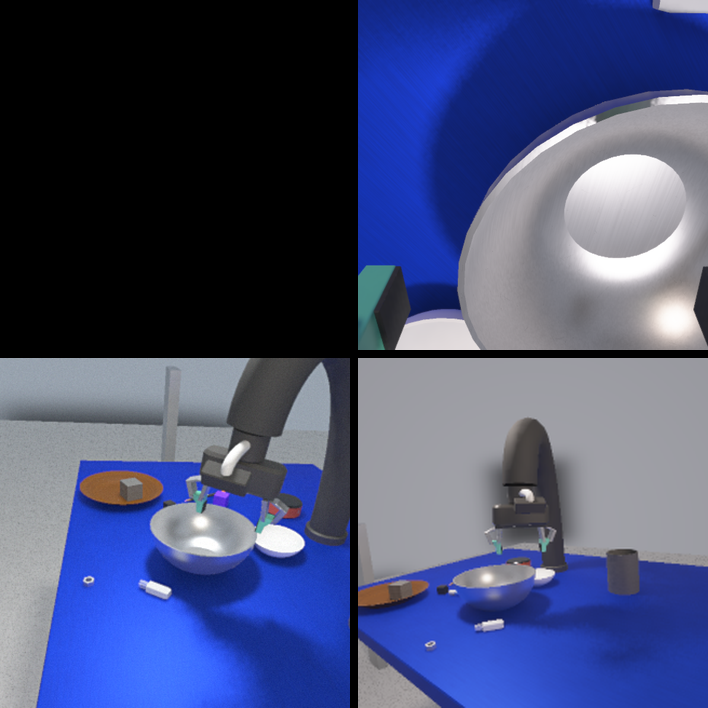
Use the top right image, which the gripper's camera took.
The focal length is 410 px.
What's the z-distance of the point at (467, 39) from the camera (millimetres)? 213 mm.
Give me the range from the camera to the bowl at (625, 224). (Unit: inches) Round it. 11 in.
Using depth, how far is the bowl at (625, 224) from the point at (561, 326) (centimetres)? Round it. 8 cm.
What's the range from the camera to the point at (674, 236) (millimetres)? 272 mm.
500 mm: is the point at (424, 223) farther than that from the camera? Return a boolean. False
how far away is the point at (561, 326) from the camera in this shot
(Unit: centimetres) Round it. 27 cm.
